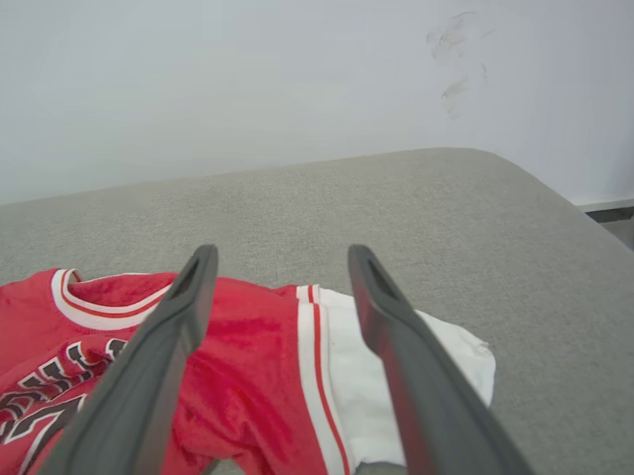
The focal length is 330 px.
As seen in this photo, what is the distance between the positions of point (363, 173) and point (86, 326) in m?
0.339

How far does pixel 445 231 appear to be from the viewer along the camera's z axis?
0.324 m

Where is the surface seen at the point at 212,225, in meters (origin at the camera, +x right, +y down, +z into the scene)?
(-0.111, -0.013, 0.340)

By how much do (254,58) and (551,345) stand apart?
21.70 inches

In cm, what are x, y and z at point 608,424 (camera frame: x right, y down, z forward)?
(16.0, 10.3, 18.9)

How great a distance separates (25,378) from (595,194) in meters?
1.054

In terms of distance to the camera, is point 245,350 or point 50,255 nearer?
point 245,350

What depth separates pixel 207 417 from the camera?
0.165 m

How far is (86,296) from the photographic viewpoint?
0.238 meters

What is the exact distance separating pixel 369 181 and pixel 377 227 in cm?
9.3

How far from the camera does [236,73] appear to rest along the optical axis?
550 mm

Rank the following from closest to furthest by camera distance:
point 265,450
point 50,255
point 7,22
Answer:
point 265,450 < point 50,255 < point 7,22

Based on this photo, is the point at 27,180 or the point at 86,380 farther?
the point at 27,180

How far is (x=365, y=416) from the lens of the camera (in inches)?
7.63

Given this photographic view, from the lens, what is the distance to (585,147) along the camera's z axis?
73.1 cm

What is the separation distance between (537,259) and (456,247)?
0.211ft

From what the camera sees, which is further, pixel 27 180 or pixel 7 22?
pixel 27 180

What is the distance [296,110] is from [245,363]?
1.713ft

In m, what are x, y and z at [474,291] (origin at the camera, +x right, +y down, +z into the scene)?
(0.121, 0.041, 0.268)

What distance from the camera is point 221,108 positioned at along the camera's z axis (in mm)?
580

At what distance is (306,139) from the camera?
2.096ft

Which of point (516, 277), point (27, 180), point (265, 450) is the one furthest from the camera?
point (27, 180)

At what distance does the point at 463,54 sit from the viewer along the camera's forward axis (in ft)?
1.927
